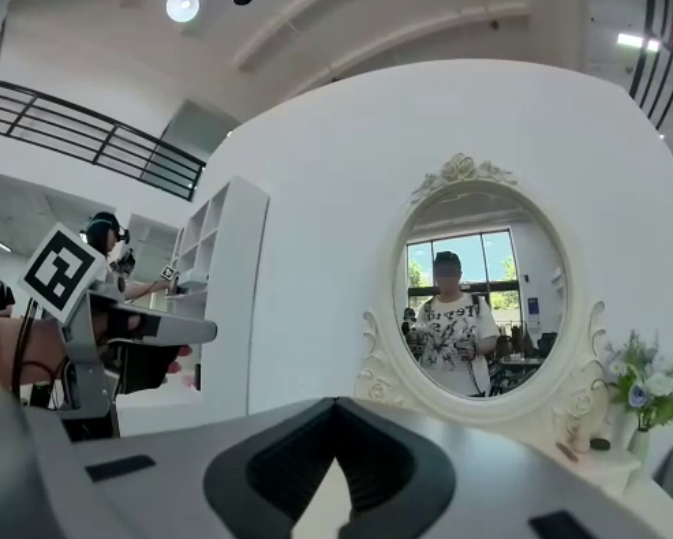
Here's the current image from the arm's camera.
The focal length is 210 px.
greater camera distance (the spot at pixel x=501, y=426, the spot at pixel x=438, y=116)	spot at pixel x=438, y=116
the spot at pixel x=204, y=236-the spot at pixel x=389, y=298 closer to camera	spot at pixel x=389, y=298
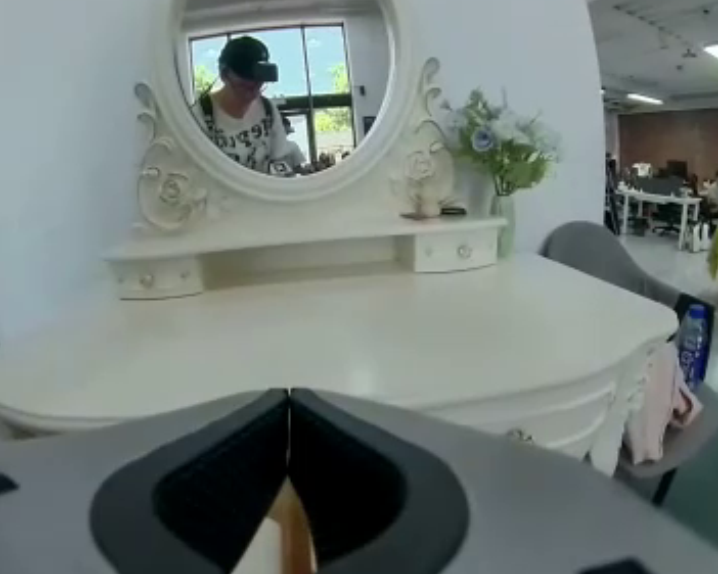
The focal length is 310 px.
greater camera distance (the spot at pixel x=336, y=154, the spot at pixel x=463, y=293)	spot at pixel x=336, y=154
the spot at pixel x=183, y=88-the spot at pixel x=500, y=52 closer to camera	spot at pixel x=183, y=88
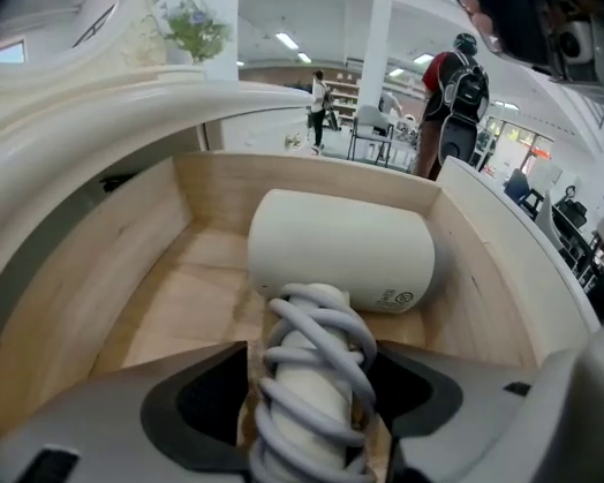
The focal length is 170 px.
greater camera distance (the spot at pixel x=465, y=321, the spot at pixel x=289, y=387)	spot at pixel x=465, y=321
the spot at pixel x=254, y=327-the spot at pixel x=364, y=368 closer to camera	spot at pixel x=364, y=368
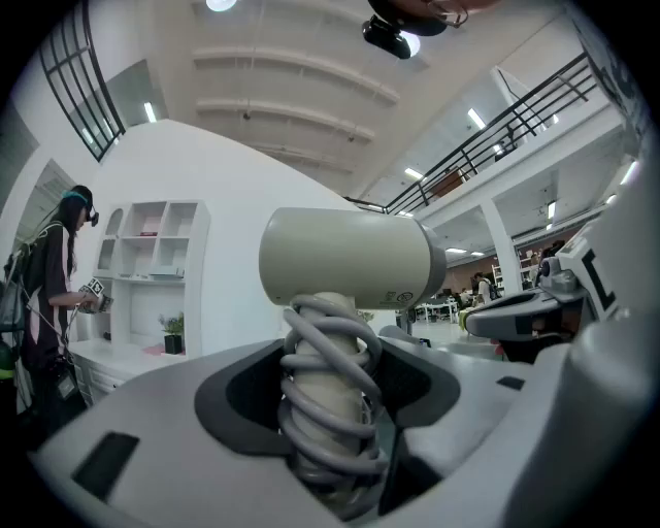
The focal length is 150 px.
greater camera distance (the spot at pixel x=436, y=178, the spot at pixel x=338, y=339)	spot at pixel x=436, y=178
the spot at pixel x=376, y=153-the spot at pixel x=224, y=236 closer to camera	spot at pixel x=224, y=236
